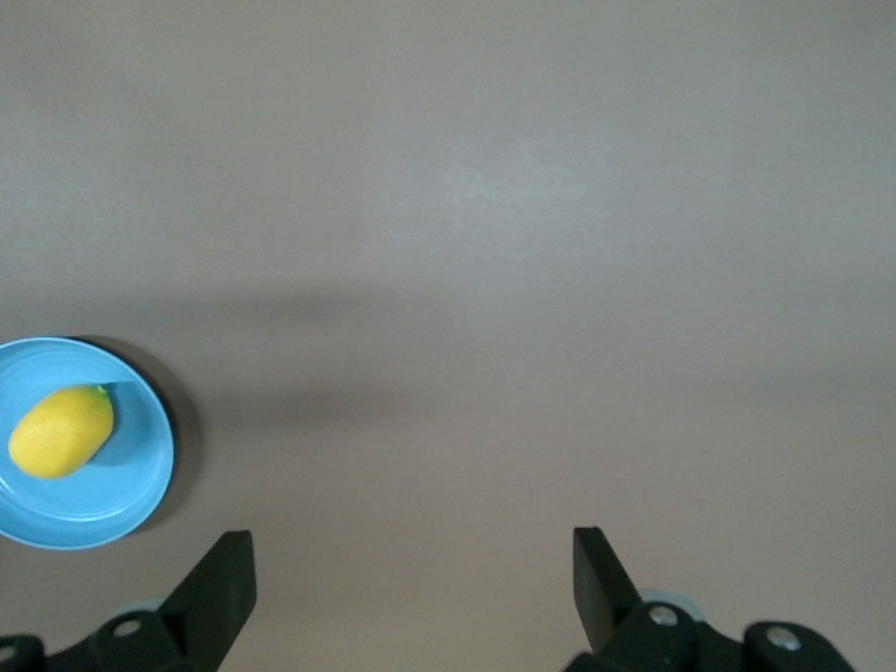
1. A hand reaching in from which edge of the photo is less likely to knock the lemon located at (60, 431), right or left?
right
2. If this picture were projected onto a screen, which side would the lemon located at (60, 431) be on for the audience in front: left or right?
left
